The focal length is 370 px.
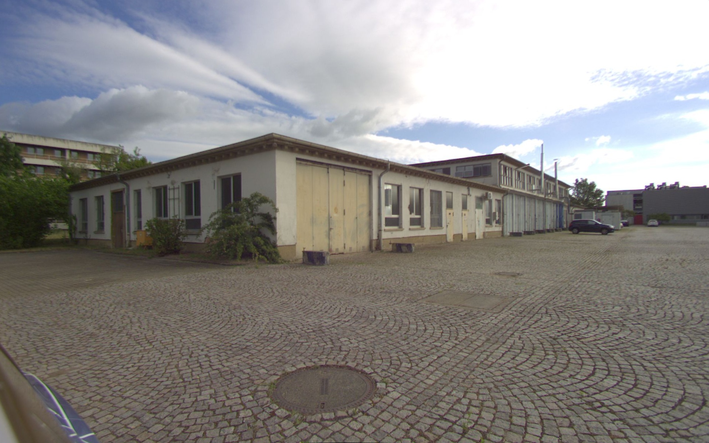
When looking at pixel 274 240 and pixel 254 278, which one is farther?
pixel 274 240

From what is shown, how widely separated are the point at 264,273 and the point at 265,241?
2.51 metres

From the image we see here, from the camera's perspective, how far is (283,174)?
12980 millimetres

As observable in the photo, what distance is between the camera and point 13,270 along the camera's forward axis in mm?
12763

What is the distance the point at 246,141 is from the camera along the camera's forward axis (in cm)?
1265

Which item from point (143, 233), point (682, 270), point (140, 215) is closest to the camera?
point (682, 270)

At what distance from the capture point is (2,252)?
67.9 ft

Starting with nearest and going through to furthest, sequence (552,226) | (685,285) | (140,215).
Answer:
(685,285) → (140,215) → (552,226)

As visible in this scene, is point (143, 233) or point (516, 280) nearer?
point (516, 280)

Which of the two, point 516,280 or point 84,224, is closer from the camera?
point 516,280

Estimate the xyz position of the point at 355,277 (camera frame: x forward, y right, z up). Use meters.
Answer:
(9.28, 0.15, -1.41)

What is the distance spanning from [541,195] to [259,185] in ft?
147

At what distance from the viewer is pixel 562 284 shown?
841 centimetres

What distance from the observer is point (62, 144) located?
2493 inches

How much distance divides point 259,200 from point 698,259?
16.0 m

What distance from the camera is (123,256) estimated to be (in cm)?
1697

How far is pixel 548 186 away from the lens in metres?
51.8

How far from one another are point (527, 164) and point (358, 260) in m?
29.4

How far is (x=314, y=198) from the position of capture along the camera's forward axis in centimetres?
1443

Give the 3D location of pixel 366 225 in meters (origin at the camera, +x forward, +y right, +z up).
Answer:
(17.12, 0.83, -0.22)

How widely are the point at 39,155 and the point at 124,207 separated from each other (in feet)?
208

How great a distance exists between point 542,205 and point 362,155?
41.9 m

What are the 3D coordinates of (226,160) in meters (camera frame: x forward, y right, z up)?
(14.48, -4.81, 2.29)
